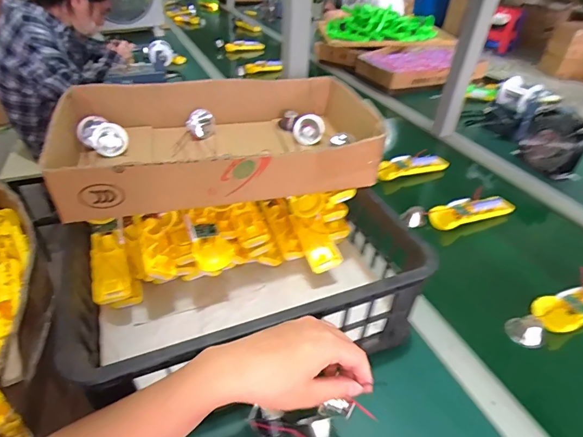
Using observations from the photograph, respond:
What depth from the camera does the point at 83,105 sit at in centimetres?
50.2

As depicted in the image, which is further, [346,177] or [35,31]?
[35,31]

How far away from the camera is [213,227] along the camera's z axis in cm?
50.8

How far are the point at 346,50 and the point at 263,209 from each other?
993 millimetres

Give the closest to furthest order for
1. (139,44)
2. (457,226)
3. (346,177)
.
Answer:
1. (346,177)
2. (457,226)
3. (139,44)

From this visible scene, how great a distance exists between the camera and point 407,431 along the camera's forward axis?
16.33 inches

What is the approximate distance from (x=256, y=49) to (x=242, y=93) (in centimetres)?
111.0

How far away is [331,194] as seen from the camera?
0.543m

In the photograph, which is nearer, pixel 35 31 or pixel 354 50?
pixel 35 31

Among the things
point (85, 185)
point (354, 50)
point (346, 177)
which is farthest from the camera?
point (354, 50)

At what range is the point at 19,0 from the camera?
1012 mm

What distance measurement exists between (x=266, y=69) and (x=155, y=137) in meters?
0.900

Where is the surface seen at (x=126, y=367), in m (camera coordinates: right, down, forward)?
(-0.143, 0.129, 0.313)

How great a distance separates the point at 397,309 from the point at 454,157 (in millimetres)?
742

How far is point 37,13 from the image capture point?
102.9 cm

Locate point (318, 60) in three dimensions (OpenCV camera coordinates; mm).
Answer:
(99, -590, 1388)

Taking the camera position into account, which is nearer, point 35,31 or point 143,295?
point 143,295

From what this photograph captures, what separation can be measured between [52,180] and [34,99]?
3.086 feet

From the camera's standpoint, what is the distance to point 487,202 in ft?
2.339

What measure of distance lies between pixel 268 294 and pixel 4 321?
1.279ft

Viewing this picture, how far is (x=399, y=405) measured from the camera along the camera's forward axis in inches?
17.11

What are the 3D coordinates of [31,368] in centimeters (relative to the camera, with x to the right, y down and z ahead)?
(-34.1, 19.7, 46.8)

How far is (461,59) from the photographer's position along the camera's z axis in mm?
856
